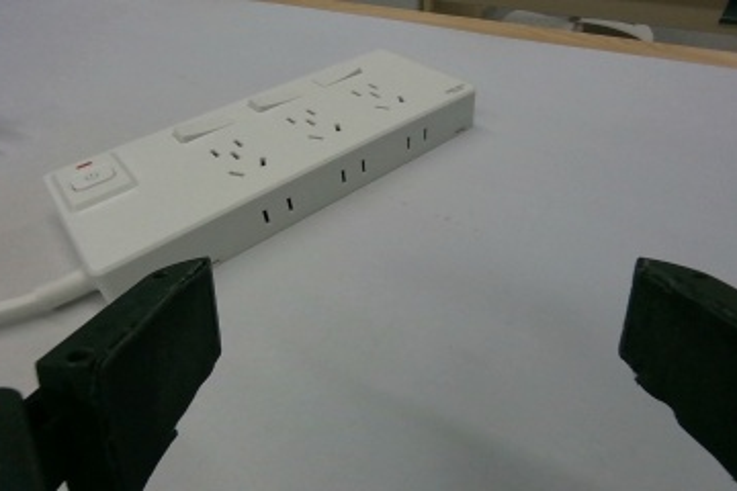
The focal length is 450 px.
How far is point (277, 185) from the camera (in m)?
0.195
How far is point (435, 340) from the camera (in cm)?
16.3
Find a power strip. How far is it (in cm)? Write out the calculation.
Location: (261, 170)
Endpoints: (72, 240), (471, 90)
Size in pixels = √((471 − 72)² + (240 − 90)²) = 426 px
Physical size ≈ 20.7 cm
Depth = focal length × physical size / size in pixels = 450 × 20.7 / 426 = 21.9 cm
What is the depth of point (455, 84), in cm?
25.7
